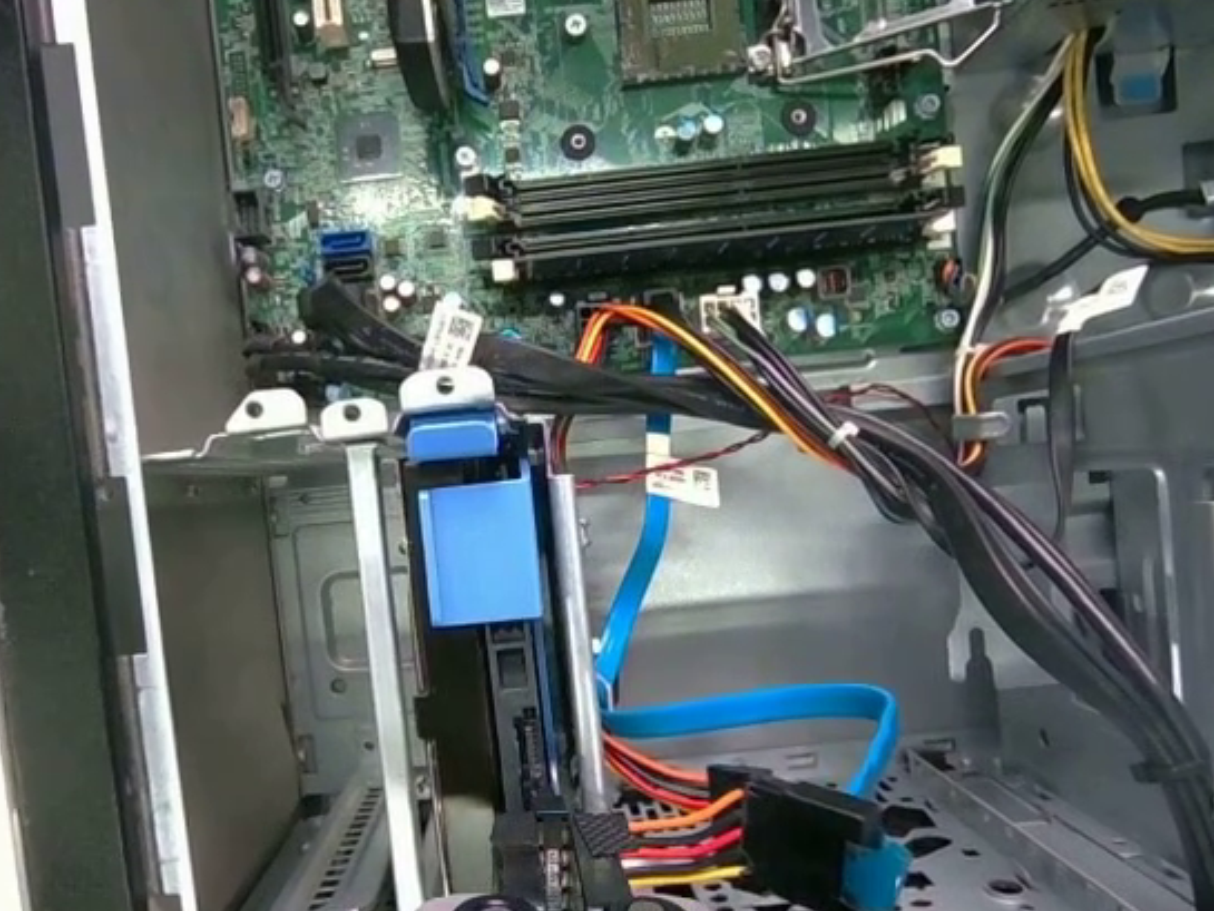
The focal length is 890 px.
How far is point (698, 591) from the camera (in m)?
0.324
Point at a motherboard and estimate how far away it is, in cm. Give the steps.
Location: (531, 148)
Endpoints: (230, 163), (958, 163)
Size in the image = 958 − 230 = 728 px
Physical size ≈ 24.1 cm
Depth = focal length × physical size ÷ size in the image = 890 × 24.1 ÷ 728 = 29.5 cm
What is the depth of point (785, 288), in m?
0.296
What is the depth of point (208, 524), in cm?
25.5
